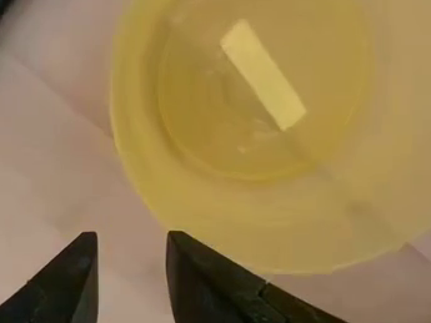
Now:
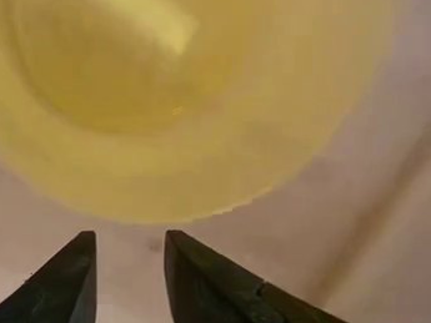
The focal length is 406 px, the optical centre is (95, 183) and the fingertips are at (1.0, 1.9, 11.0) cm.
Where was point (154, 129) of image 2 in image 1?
[254, 183]
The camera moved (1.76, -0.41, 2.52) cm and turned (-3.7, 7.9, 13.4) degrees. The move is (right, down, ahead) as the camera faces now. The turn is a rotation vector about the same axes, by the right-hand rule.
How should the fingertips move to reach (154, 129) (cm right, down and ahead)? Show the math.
Match in image 1: (254, 183)
Lens distortion: small
With the camera's turn undone = (254, 183) rotated by (3.7, -7.9, -13.4) degrees = (186, 128)
Parallax in x = 186 − 154 = 32 px
Pixels from centre = 186 − 95 = 91 px
Depth = (focal length × move right − pixels from centre × move ahead) / parallax = (406 × 1.76 − 91 × 2.52) / 32 = (714.56 − 229.32) / 32 = 485.24 / 32 = 15.2 cm
Right of the camera = (x − centre x) × depth / focal length = (154 − 95) × 15.2 / 406 = 2.2 cm
Down from the camera = (y − centre y) × depth / focal length = (129 − 183) × 15.2 / 406 = -2.0 cm
Offset = (right, down, depth) − fingertips = (2.2, -2.0, 15.2) − (1.0, 1.9, 11.0) = (1.2, -3.9, 4.2) cm
Between the fingers? no
